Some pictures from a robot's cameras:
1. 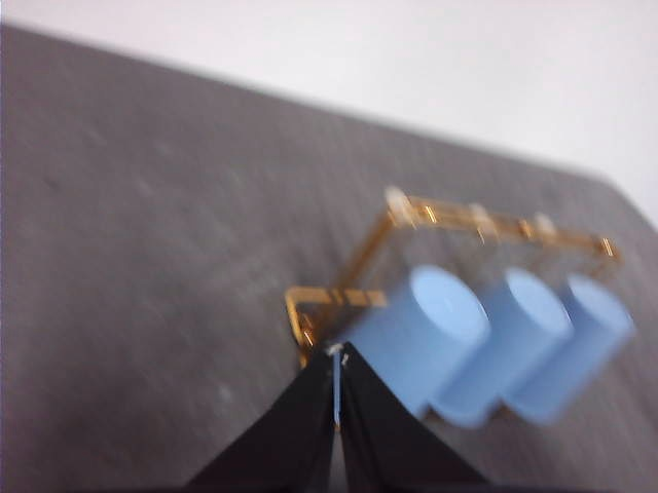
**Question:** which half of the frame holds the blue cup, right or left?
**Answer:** Right

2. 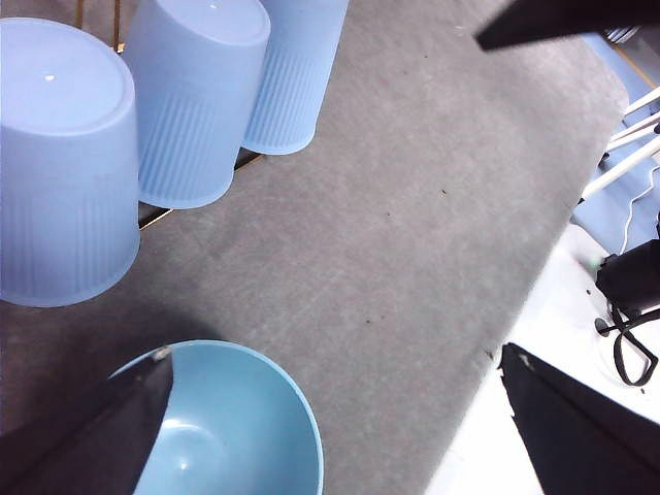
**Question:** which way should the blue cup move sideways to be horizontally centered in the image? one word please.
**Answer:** Right

